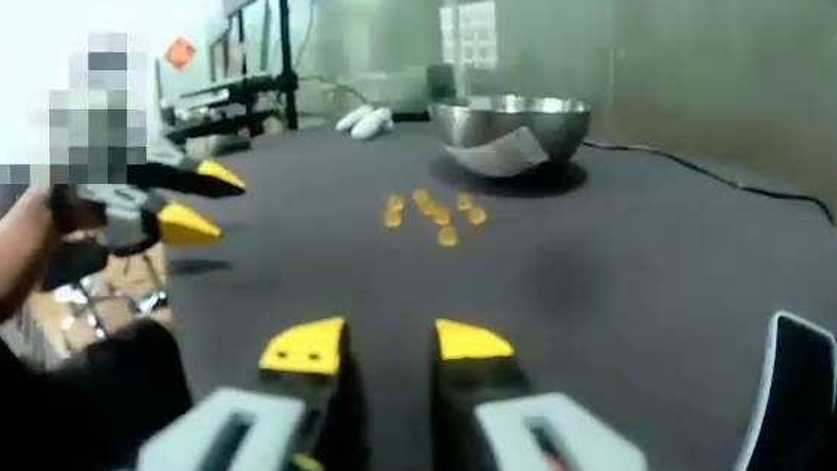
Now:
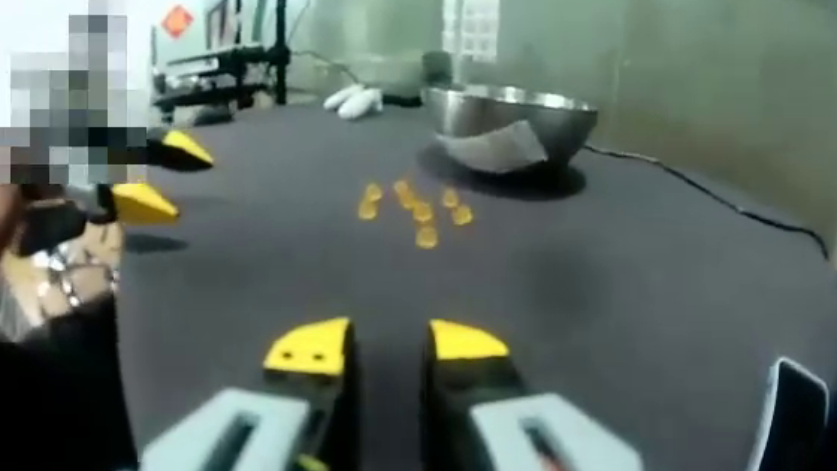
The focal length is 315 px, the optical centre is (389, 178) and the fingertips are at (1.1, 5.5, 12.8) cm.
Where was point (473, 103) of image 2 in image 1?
[477, 116]
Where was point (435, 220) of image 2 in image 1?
[452, 223]
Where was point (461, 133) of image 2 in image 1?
[469, 144]
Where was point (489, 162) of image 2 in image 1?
[496, 167]
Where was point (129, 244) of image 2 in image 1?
[172, 268]
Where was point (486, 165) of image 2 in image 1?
[494, 170]
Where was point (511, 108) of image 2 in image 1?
[512, 117]
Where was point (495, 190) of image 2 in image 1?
[505, 191]
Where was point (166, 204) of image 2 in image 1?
[209, 226]
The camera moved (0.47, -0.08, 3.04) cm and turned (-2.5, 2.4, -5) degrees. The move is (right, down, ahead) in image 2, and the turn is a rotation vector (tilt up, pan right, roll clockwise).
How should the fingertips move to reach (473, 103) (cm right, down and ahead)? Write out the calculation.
Same point in image 1: (477, 116)
Lens distortion: small
With the camera's turn undone = (477, 116) rotated by (2.5, -2.4, 5) degrees = (469, 110)
Disparity in y = 110 - 103 = 7 px, too small to triangulate
Estimated depth: about 25.0 cm
Right of the camera: about 6.9 cm
Down from the camera: about -6.2 cm
Offset = (right, down, depth) - fingertips = (6.9, -6.2, 25.0) - (1.1, 5.5, 12.8) = (5.8, -11.7, 12.2) cm
Between the fingers? no
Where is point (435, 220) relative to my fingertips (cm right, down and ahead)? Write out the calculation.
Same point in image 1: (452, 223)
Lens distortion: small
With the camera's turn undone = (452, 223) rotated by (2.5, -2.4, 5) degrees = (435, 213)
Disparity in y = 213 - 220 = -7 px, too small to triangulate
Estimated depth: about 23.9 cm
Right of the camera = (x - centre x) * depth / focal length = (435 - 389) * 23.9 / 315 = 3.5 cm
Down from the camera = (y - centre y) * depth / focal length = (220 - 178) * 23.9 / 315 = 3.2 cm
Offset = (right, down, depth) - fingertips = (3.5, 3.2, 23.9) - (1.1, 5.5, 12.8) = (2.4, -2.3, 11.1) cm
Between the fingers? no
